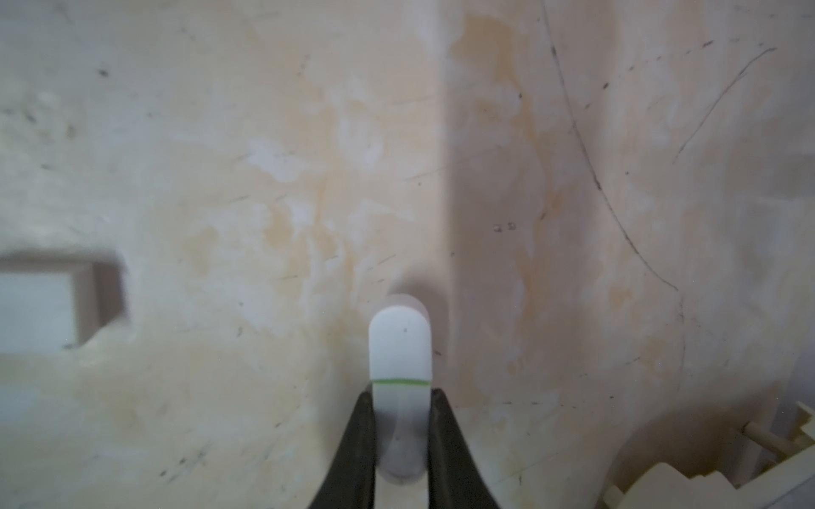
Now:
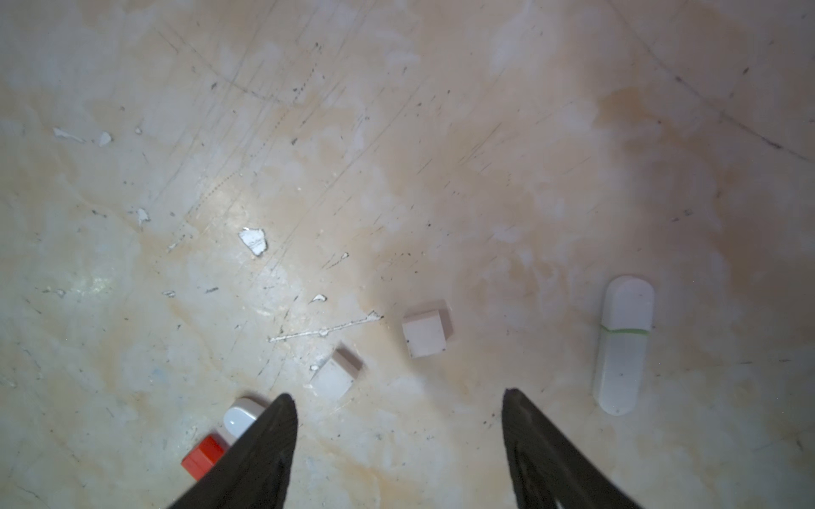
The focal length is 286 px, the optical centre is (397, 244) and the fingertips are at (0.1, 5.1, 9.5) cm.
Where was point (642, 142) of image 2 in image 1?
[498, 109]
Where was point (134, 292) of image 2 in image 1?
out of view
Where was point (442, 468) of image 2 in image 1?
out of view
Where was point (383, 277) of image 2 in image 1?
out of view
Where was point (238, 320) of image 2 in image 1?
out of view
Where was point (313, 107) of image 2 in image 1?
out of view
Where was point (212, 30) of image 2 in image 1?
out of view
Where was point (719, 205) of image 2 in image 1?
[539, 229]
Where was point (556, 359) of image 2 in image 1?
[310, 381]
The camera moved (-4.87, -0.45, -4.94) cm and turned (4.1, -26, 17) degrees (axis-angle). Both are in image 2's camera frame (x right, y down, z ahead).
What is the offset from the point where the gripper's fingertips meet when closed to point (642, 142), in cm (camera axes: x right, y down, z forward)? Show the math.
Match in image 1: (498, 109)
Lens distortion: small
With the camera's turn undone = (498, 109) rotated by (-4.1, 26, -17) degrees = (615, 49)
Shift in y = 49 − 142 = -93 px
Pixels from centre = 49 − 244 = -195 px
Depth = (focal length × move down − pixels from centre × move ahead) ÷ shift = (286 × (-0.45) − (-195) × (-4.94)) ÷ (-93) = (-128.7 − 963.3) ÷ (-93) = -1092 ÷ (-93) = 11.7 cm
Right of the camera ≈ 10.1 cm
Down from the camera ≈ -3.9 cm
Offset = (right, down, depth) − fingertips = (10.1, -3.9, 11.7) − (0.1, 5.1, 9.5) = (10.0, -9.0, 2.2) cm
Is that point where the fingertips would close? no
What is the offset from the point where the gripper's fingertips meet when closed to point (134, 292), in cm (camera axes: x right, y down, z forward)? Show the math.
Match in image 1: out of view, so can't triangulate
Depth by eye ≈ 14.4 cm
Right of the camera = (x − centre x) × depth ÷ focal length = (134 − 397) × 14.4 ÷ 286 = -13.2 cm
Down from the camera = (y − centre y) × depth ÷ focal length = (292 − 244) × 14.4 ÷ 286 = 2.4 cm
Offset = (right, down, depth) − fingertips = (-13.2, 2.4, 14.4) − (0.1, 5.1, 9.5) = (-13.3, -2.7, 4.9) cm
Is that point where the fingertips would close? no
